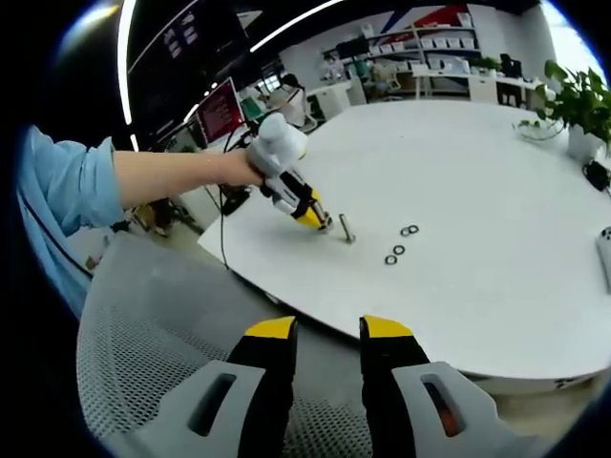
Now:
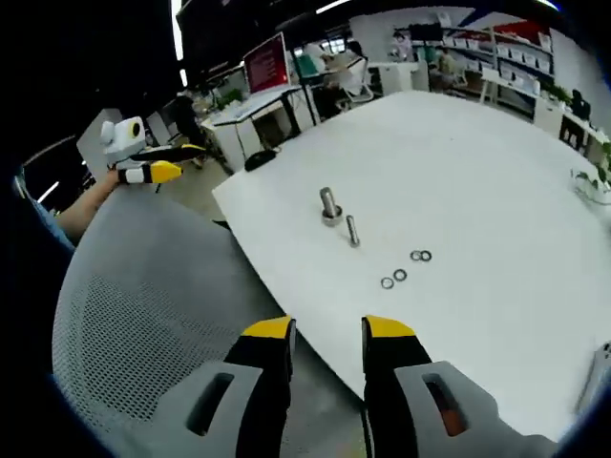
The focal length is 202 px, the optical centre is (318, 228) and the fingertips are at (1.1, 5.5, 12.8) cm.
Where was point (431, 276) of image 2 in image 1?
[423, 243]
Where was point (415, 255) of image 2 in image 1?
[405, 231]
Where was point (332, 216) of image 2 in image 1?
[324, 223]
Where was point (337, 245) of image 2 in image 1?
[335, 246]
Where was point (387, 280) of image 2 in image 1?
[389, 258]
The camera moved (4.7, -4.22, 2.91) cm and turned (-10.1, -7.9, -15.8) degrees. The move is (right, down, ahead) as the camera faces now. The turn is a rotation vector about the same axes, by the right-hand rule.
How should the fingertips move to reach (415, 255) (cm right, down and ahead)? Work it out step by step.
In image 1: (405, 231)
Lens distortion: small
Without the rotation = (405, 231) rotated by (10.1, 7.9, 15.8) degrees = (441, 224)
Disparity in y = 224 - 255 = -31 px
Pixels from centre = 224 - 228 = -4 px
Depth = (focal length * move down - pixels from centre * move ahead) / disparity = (202 * (-4.22) - (-4) * 2.91) / (-31) = (-852.44 - (-11.64)) / (-31) = -840.8 / (-31) = 27.1 cm
Right of the camera: about 14.2 cm
Down from the camera: about 3.9 cm
From the fingertips = (right, down, depth) - fingertips = (14.2, 3.9, 27.1) - (1.1, 5.5, 12.8) = (13.1, -1.6, 14.3) cm
If I closed now, would that point be between the fingertips? no
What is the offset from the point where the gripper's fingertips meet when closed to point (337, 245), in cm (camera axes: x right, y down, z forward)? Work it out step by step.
In image 1: (335, 246)
Lens distortion: small
Without the rotation = (335, 246) rotated by (10.1, 7.9, 15.8) degrees = (362, 219)
Disparity in y = 219 - 245 = -26 px
Pixels from centre = 219 - 228 = -9 px
Depth = (focal length * move down - pixels from centre * move ahead) / disparity = (202 * (-4.22) - (-9) * 2.91) / (-26) = (-852.44 - (-26.19)) / (-26) = -826.25 / (-26) = 31.8 cm
Right of the camera = (x - centre x) * depth / focal length = (337 - 318) * 31.8 / 202 = 3.0 cm
Down from the camera = (y - centre y) * depth / focal length = (245 - 228) * 31.8 / 202 = 2.7 cm
From the fingertips = (right, down, depth) - fingertips = (3.0, 2.7, 31.8) - (1.1, 5.5, 12.8) = (1.9, -2.8, 19.0) cm
If I closed now, would that point be between the fingertips? no
